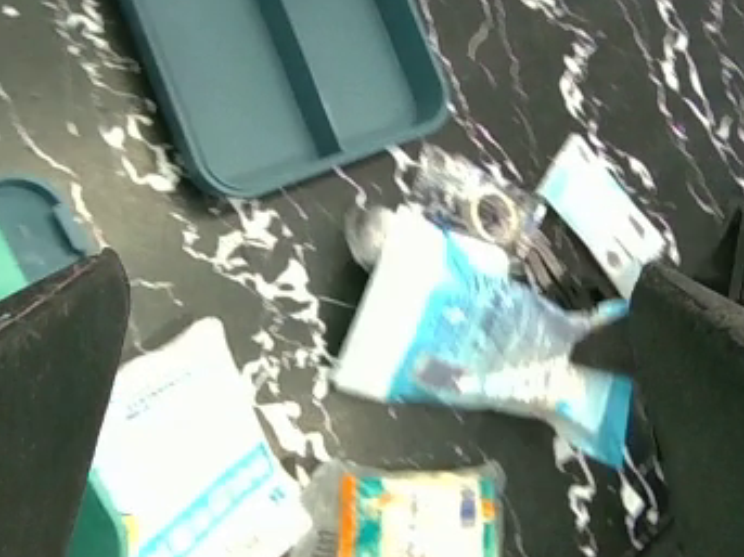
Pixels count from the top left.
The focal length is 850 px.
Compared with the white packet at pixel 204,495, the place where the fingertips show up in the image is higher.
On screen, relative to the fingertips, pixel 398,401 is lower.
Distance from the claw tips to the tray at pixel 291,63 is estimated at 31.2 centimeters.
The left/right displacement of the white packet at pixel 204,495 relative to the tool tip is 7.6 centimeters to the left.
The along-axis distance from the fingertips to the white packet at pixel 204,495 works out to 4.5 centimeters.
